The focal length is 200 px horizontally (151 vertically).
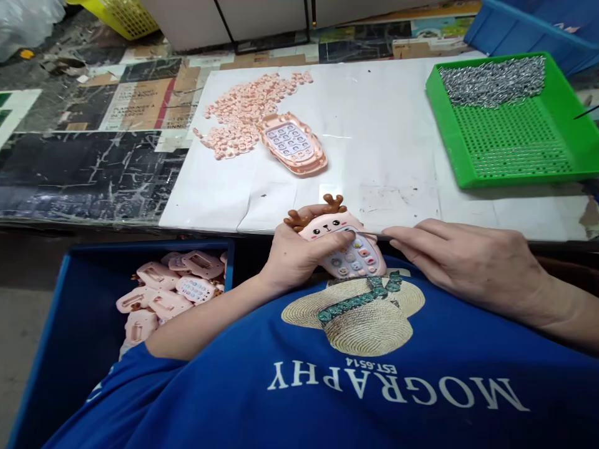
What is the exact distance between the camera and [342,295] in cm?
18.6

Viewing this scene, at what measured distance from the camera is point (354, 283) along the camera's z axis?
0.198 metres

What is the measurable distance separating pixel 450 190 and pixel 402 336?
0.238 meters

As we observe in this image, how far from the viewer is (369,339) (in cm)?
14.2

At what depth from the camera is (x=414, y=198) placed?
25.7 centimetres

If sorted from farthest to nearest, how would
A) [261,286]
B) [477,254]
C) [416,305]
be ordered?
[261,286] > [416,305] > [477,254]

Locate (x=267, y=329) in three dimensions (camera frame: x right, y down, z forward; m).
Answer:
(-0.025, 0.111, 0.158)

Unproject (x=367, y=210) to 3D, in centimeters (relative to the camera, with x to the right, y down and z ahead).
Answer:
(9.1, -2.5, 26.0)

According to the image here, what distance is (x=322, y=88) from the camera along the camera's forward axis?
0.332 metres

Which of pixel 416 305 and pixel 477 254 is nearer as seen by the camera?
pixel 477 254

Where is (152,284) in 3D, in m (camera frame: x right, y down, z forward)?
(-0.399, 0.217, 0.550)

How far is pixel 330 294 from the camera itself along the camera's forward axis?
19.0 cm

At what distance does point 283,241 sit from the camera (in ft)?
0.667

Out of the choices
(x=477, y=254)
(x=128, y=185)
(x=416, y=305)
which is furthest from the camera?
(x=128, y=185)

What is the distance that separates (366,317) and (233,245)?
1.120ft

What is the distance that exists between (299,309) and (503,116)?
1.370 feet

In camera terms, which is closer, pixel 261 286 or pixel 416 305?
pixel 416 305

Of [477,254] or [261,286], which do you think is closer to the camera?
[477,254]

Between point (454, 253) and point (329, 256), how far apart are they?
10.7 cm

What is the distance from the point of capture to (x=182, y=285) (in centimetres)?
54.0

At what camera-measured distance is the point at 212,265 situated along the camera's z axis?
55.2 cm

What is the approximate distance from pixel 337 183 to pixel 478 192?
0.587 feet

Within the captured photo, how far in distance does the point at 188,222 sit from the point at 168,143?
19.5cm
